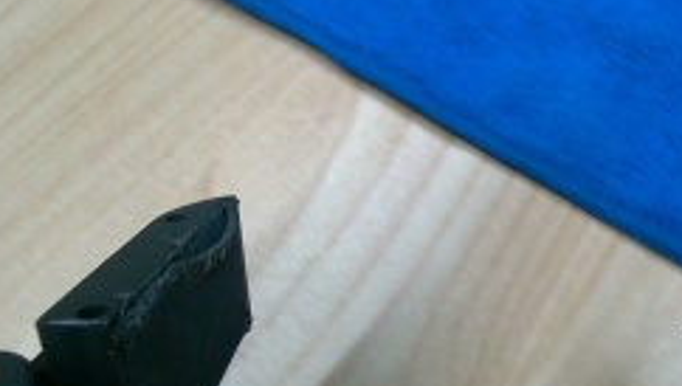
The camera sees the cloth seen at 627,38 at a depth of 15 centimeters.
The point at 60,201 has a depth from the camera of 15 centimeters.
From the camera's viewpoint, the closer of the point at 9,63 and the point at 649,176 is the point at 649,176.
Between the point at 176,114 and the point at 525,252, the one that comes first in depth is the point at 525,252.
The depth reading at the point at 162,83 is 16 centimeters.
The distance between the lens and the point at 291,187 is 14 centimeters.
